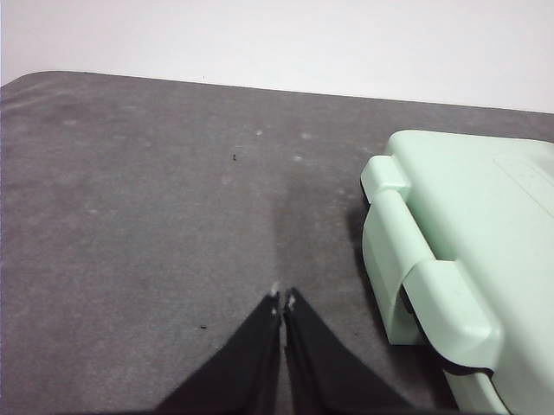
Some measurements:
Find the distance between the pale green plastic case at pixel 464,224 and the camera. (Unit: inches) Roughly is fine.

9 inches

